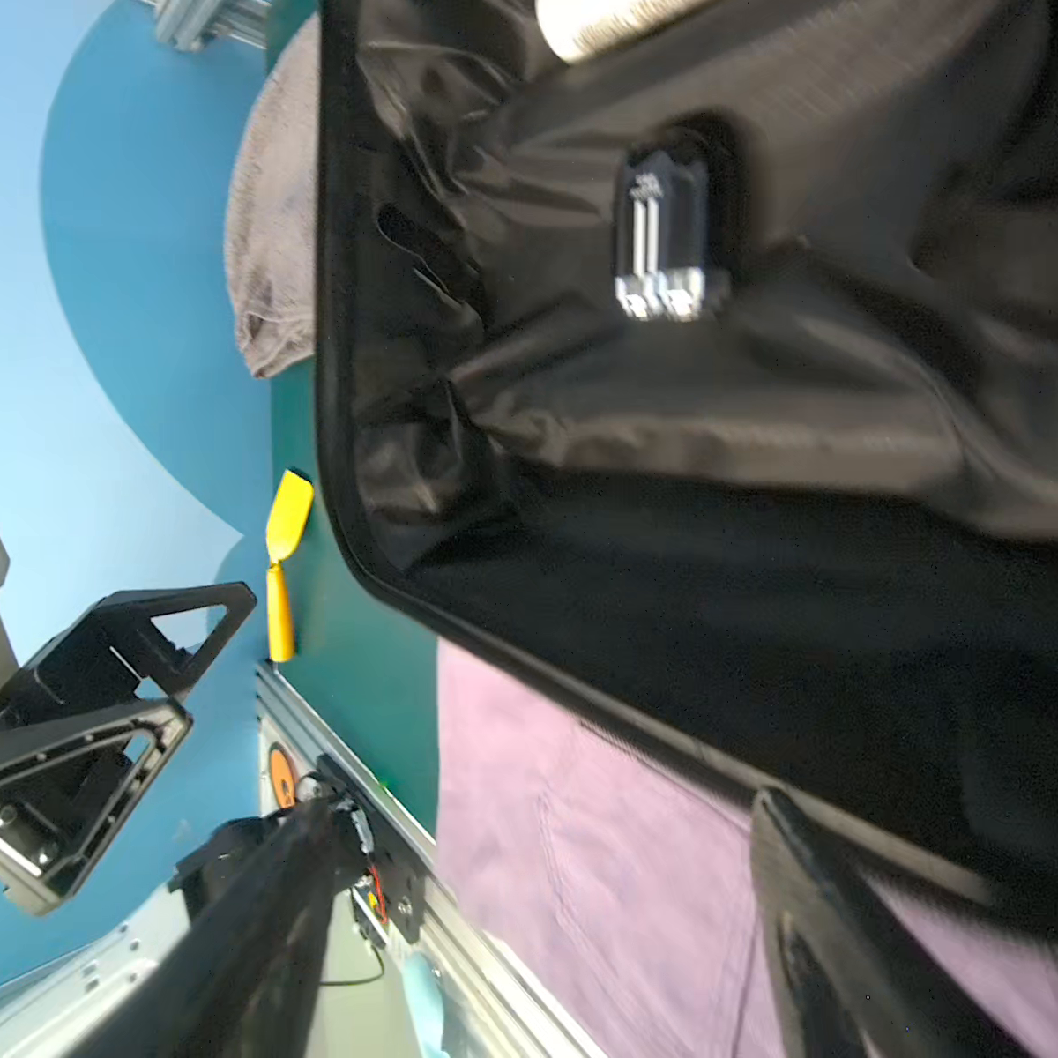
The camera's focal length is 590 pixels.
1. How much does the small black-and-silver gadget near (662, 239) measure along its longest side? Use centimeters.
7.2 cm
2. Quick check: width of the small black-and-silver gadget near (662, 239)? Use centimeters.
4.0 cm
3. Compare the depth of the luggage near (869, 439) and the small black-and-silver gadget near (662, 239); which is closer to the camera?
the luggage
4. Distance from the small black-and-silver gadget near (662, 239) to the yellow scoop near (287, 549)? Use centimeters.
54.0 cm
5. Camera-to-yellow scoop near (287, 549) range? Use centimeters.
65.2 cm
